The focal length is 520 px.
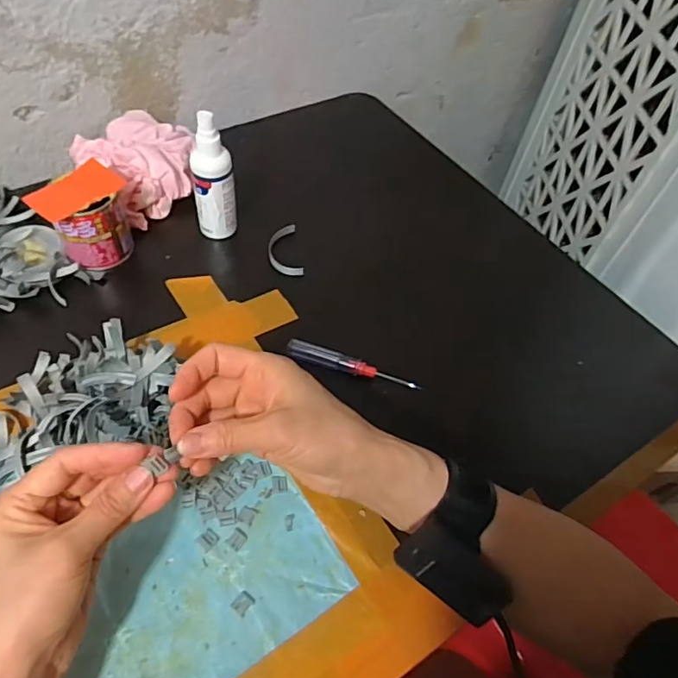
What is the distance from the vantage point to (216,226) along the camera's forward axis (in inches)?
21.17

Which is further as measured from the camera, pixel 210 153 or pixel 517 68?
pixel 517 68

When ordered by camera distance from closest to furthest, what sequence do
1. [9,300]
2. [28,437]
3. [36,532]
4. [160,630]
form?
1. [36,532]
2. [160,630]
3. [28,437]
4. [9,300]

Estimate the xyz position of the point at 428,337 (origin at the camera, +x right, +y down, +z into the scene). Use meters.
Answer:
(0.139, 0.001, 0.832)

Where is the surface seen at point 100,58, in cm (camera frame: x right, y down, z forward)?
(-24.9, -28.9, 53.6)

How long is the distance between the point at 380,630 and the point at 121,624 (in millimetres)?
172

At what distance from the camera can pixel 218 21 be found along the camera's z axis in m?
0.58

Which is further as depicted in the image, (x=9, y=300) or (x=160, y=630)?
(x=9, y=300)

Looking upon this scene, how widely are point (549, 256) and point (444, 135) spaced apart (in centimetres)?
41.7

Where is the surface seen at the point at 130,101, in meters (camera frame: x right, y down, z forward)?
(-0.237, -0.267, 0.585)

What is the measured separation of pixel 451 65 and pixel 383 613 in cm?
82.2

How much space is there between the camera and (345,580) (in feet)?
1.18

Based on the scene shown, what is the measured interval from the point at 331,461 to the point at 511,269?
0.49 metres

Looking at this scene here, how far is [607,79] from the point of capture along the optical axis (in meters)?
0.72

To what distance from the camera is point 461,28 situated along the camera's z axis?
0.82 meters

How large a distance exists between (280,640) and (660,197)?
0.61 meters

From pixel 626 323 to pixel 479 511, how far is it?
0.34m

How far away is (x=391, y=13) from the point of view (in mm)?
716

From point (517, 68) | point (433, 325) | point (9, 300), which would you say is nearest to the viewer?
point (9, 300)

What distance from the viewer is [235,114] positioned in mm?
673

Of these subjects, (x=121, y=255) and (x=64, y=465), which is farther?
(x=121, y=255)

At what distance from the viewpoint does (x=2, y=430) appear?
0.39 meters

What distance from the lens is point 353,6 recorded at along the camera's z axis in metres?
0.67
